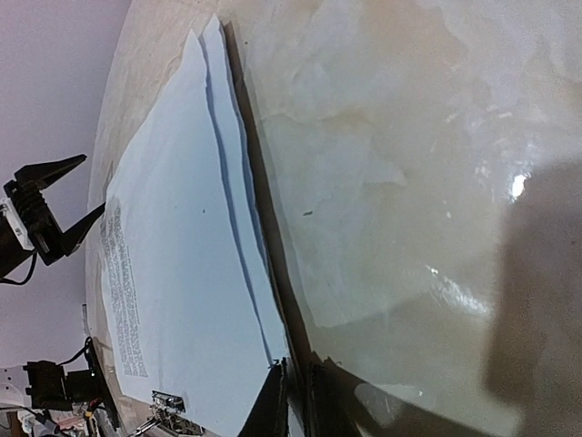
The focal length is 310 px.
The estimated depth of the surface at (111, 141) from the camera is 352 millimetres.
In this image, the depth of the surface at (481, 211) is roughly 63 millimetres.
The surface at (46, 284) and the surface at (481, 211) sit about 760 millimetres from each other.
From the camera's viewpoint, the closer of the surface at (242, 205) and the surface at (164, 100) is the surface at (242, 205).
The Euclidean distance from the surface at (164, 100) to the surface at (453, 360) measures 222 millimetres.
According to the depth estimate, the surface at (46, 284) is 525 millimetres from the camera.
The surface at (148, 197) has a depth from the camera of 210 millimetres.
